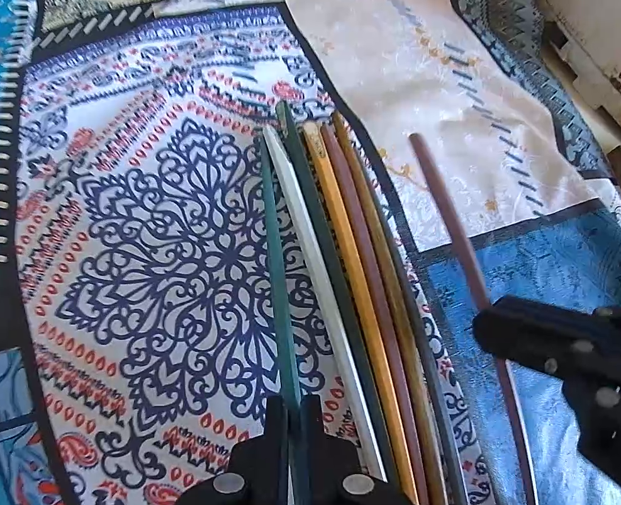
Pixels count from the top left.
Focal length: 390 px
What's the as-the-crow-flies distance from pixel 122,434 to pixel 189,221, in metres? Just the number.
0.089
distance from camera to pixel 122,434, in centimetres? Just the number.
11.8
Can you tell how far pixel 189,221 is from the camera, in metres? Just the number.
0.154
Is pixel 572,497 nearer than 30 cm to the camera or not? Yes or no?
Yes.
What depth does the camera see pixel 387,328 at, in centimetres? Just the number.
14.7
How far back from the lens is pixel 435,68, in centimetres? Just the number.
23.0
